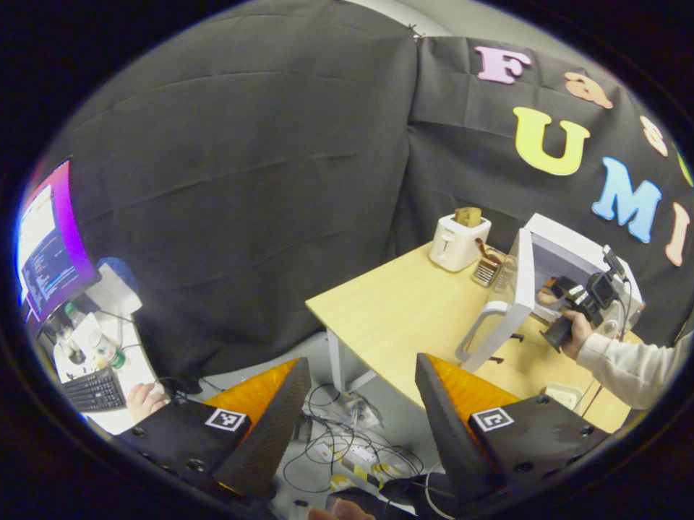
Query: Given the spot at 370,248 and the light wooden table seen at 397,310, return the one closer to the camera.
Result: The light wooden table seen at 397,310 is in front.
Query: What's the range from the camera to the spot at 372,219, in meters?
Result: Depth: 1.072 meters.
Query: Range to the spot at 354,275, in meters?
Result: I'd estimate 1.173 meters.
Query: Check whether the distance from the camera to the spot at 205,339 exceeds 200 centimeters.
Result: No.
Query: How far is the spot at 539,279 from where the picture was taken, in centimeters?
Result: I'd estimate 48.9 centimeters.
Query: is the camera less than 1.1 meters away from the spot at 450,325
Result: Yes.
